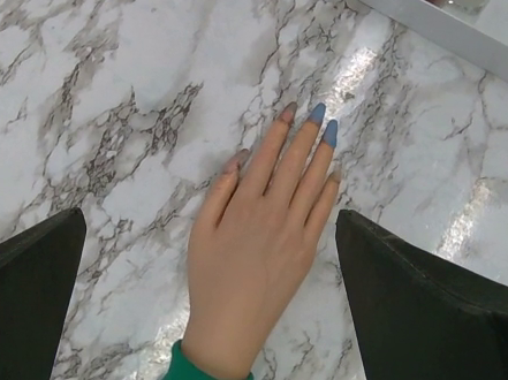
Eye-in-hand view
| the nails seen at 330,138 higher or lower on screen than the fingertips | higher |
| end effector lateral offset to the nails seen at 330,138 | right 8 centimetres |
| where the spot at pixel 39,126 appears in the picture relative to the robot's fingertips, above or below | above |
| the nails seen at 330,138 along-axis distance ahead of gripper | 15 centimetres |
